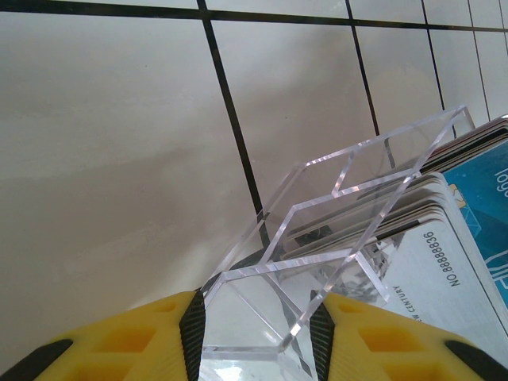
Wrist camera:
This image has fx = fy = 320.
- in-plane offset from the gripper axis to the bright blue credit card at (x=479, y=180): right by 3 inches, then up by 1 inch
- the bright blue credit card at (x=479, y=180) forward distance from tips along the gripper's axis: 1 inch
